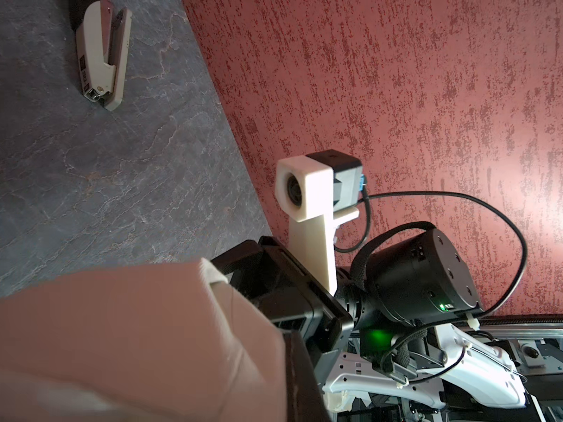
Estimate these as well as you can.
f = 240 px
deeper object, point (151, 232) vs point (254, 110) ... Point (254, 110)
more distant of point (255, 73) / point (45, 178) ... Point (255, 73)
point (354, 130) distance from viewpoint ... 56cm
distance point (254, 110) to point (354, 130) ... 25cm
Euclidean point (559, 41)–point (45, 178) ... 78cm
